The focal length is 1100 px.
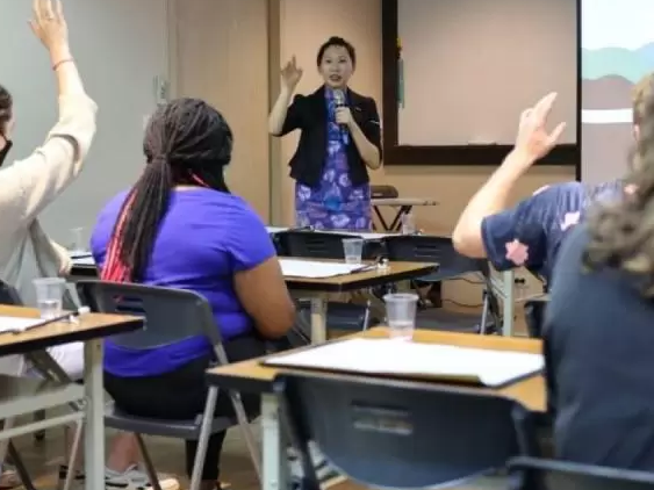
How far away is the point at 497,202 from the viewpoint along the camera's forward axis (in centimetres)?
242

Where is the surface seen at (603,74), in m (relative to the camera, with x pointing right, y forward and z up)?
(1.80, 7.11, 1.11)

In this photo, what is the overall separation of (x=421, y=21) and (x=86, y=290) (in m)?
5.38

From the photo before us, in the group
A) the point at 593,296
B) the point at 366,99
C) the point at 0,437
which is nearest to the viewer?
the point at 593,296

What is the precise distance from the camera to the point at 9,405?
8.46 feet

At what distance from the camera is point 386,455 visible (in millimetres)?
1684

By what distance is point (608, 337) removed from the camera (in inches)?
52.6

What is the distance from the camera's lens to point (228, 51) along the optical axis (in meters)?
6.86

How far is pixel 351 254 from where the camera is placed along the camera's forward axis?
3.62m

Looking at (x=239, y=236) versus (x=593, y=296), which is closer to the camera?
(x=593, y=296)

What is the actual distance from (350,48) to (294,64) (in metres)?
0.32

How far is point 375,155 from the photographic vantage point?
5.80m

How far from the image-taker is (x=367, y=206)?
599 cm

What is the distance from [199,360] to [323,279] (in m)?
0.52

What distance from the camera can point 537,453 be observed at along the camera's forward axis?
1509 mm

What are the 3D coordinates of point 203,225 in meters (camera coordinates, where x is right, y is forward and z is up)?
(-0.33, 2.98, 0.05)

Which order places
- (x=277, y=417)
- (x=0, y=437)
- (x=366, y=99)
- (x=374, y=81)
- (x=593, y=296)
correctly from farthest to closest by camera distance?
(x=374, y=81)
(x=366, y=99)
(x=0, y=437)
(x=277, y=417)
(x=593, y=296)

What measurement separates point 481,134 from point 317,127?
2.24 m

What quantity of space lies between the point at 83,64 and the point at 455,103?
3.03 meters

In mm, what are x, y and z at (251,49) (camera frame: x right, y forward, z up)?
(-481, 7031, 1250)

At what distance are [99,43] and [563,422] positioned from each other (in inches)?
192

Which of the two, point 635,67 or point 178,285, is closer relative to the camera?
point 178,285

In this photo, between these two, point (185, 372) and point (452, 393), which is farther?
point (185, 372)
